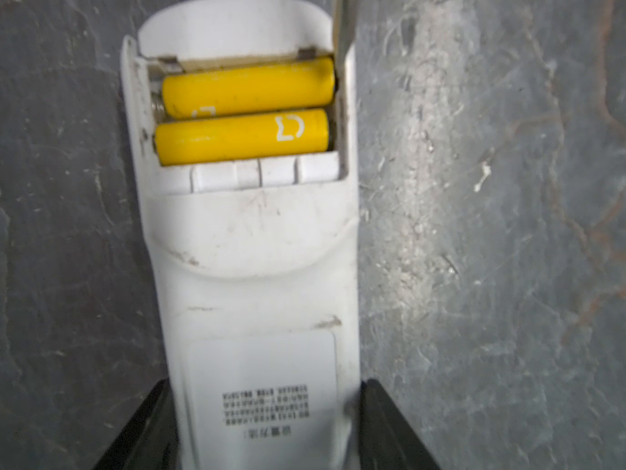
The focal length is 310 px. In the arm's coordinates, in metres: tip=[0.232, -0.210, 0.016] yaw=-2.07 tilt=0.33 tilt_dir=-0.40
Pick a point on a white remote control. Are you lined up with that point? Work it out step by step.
White remote control: pixel (251, 254)
Spot straight below the gripper: (265, 402)
Gap right in the picture: about -0.003 m
Gap up in the picture: about 0.046 m
Picture right, in the arm's axes = (cos(yaw), sin(yaw)) = (cos(-2.07), sin(-2.07)) = (-0.479, -0.878)
Picture up, in the arm's axes = (-sin(yaw), cos(yaw)) = (0.878, -0.479)
Move = gap right * picture right + gap up * picture up = -0.003 * (-0.479, -0.878) + 0.046 * (0.878, -0.479) = (0.042, -0.019) m
New position = tip + move = (0.232, -0.210) + (0.042, -0.019) = (0.274, -0.229) m
Length of the move = sqrt(0.042^2 + (-0.019)^2) = 0.046 m
Lined up (within 0.02 m)? 0.046 >= 0.02, so no
